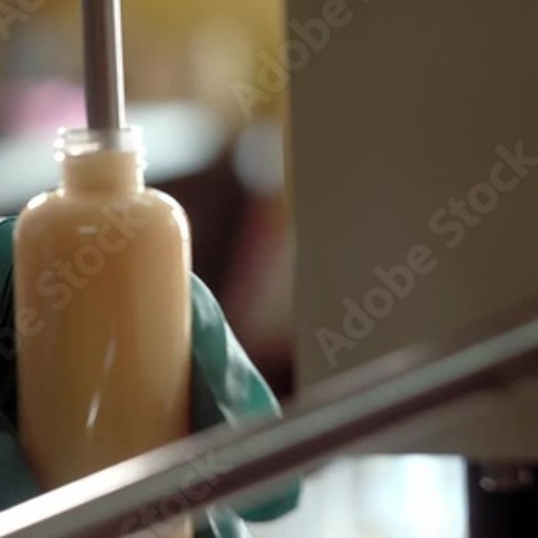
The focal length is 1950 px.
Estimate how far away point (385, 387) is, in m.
0.375
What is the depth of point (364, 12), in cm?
57.4
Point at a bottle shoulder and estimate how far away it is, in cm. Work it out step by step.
Location: (104, 209)
Edge pixels: (23, 209), (182, 209)
Span in the image = 182 − 23 = 159 px
True span ≈ 3.9 cm
Depth = focal length × true span / span in the image = 1950 × 3.9 / 159 = 47.8 cm
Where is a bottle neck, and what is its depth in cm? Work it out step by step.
Location: (102, 173)
Edge pixels: (64, 173), (142, 171)
Span in the image = √((142 − 64)² + (173 − 171)²) = 78 px
True span ≈ 1.9 cm
Depth = focal length × true span / span in the image = 1950 × 1.9 / 78 = 47.5 cm
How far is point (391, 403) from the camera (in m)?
0.374
